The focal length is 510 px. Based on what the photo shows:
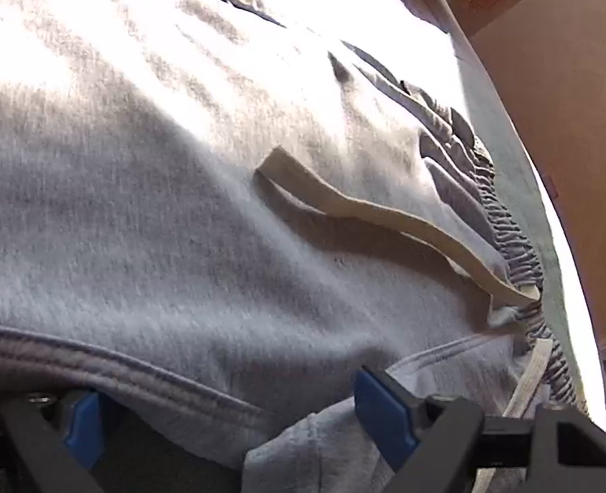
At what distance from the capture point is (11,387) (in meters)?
0.118

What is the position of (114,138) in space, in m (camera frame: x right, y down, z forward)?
(-0.069, -0.040, 0.177)

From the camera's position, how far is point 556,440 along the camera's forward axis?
0.081 meters

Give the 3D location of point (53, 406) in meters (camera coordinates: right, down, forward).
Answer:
(-0.055, 0.036, 0.100)

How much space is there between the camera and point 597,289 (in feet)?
4.914

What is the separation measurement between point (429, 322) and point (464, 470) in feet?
0.622

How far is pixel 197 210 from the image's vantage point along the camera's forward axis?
184 millimetres

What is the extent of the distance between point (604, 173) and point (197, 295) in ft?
5.553

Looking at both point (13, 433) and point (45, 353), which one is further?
point (45, 353)

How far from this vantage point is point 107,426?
5.21 inches

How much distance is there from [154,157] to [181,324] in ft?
0.218

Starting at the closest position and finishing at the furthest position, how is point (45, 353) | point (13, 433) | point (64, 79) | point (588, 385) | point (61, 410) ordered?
point (13, 433), point (61, 410), point (45, 353), point (64, 79), point (588, 385)

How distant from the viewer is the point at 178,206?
0.180m

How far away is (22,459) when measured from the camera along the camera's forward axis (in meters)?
0.070

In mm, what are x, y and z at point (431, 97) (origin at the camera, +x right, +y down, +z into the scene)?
(108, -121, 400)

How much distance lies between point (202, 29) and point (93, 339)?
18.0 centimetres

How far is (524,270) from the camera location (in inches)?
14.60

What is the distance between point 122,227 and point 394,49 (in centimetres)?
38.2

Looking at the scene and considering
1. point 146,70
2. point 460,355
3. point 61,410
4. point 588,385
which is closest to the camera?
point 61,410

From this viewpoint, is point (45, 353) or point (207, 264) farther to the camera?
point (207, 264)

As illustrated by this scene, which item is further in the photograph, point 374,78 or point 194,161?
point 374,78

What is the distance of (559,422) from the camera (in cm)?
8.8

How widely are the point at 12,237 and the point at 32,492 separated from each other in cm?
9.3
